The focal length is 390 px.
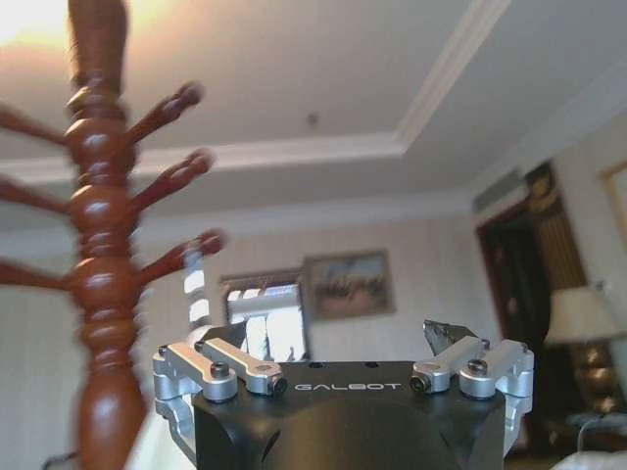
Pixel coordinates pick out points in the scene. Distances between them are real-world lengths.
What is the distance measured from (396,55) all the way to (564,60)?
3.048 feet

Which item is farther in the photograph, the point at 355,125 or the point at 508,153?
the point at 508,153

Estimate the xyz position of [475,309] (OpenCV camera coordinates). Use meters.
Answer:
(1.540, 0.673, 3.703)

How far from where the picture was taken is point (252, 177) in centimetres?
296.4

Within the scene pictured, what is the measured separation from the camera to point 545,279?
11.449 feet

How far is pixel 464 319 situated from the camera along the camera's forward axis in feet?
11.992

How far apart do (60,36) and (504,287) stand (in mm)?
3746

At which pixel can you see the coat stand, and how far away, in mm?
[104,255], 461 mm

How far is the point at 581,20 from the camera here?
1807 mm

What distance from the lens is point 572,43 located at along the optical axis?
1966 mm

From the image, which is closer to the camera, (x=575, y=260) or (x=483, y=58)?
(x=483, y=58)

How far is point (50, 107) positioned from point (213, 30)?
3.421 ft

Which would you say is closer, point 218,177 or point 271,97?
point 271,97

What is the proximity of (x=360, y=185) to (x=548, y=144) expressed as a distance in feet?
4.794

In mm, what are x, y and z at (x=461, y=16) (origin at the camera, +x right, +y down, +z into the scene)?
(701, -1074, 1834)

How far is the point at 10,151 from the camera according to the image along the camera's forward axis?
2.387 m

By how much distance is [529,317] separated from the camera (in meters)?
3.537

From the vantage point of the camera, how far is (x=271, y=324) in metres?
3.408
